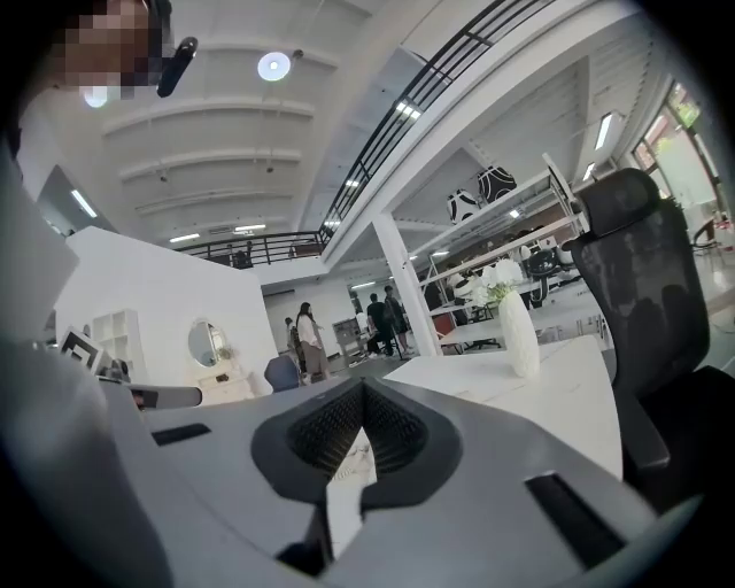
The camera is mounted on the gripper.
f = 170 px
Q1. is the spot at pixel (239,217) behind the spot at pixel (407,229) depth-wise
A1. yes

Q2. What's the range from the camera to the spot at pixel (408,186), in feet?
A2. 6.5 feet

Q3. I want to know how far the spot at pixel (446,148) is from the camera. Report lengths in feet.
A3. 4.7 feet

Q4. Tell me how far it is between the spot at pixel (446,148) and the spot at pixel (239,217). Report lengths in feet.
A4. 24.5 feet

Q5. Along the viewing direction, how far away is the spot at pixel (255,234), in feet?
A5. 21.8 feet

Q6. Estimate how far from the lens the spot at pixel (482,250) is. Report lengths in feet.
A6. 17.4 feet

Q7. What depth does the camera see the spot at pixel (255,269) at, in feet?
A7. 12.1 feet

